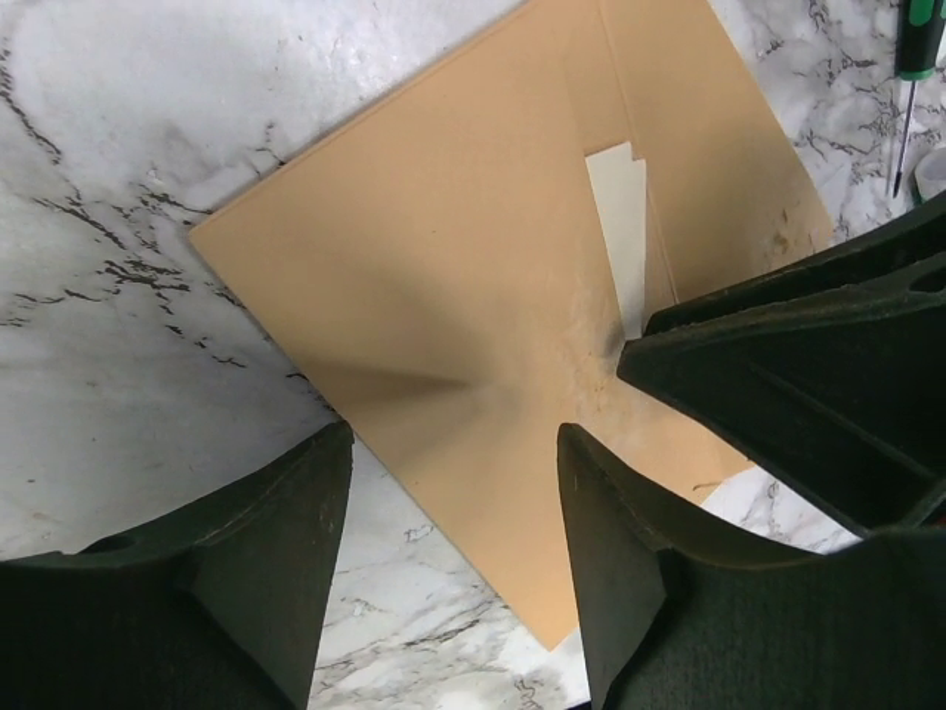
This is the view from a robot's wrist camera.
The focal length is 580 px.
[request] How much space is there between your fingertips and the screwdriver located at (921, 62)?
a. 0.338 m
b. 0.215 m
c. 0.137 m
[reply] b
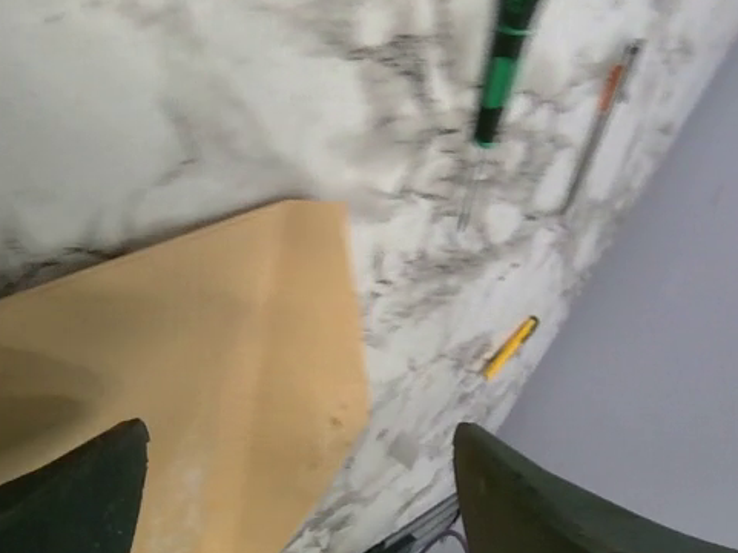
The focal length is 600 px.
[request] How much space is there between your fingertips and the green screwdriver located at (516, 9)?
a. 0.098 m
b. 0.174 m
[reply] b
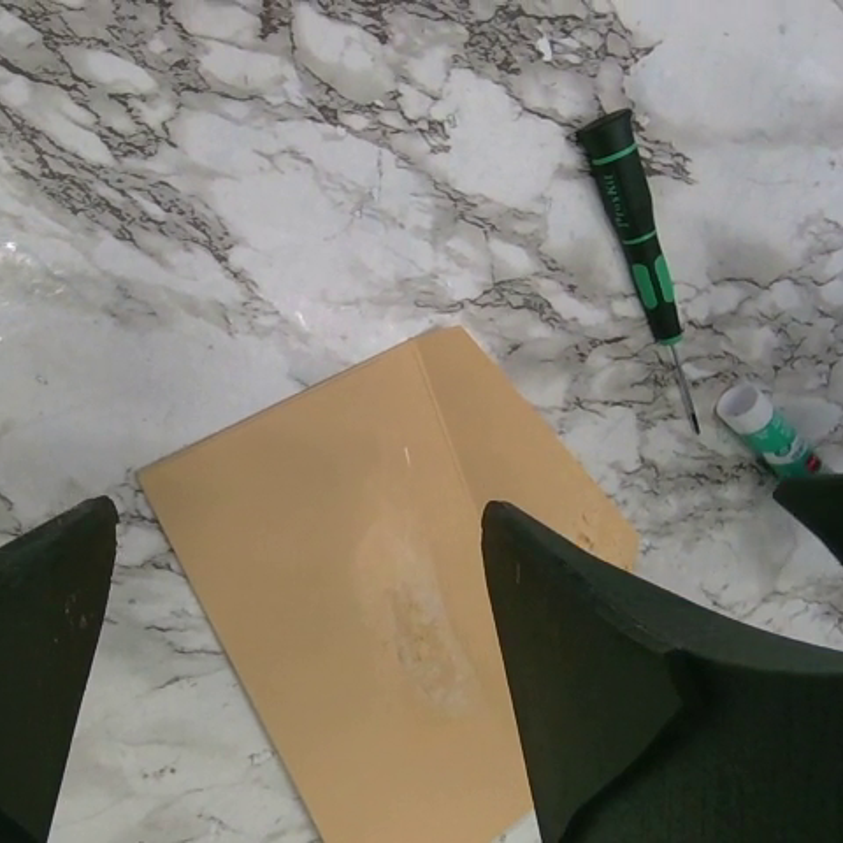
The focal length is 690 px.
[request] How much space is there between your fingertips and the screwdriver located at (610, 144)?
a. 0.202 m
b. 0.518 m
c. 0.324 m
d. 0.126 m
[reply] a
